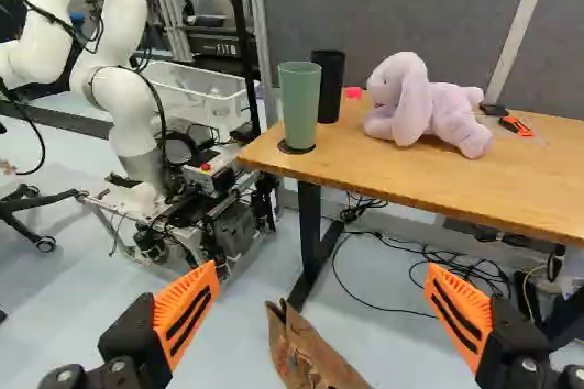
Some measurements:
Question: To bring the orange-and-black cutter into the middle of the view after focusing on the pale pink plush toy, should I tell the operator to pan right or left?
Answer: right

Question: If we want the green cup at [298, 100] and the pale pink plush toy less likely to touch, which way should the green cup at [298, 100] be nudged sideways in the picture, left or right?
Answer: left

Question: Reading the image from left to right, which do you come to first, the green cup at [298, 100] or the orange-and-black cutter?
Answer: the green cup

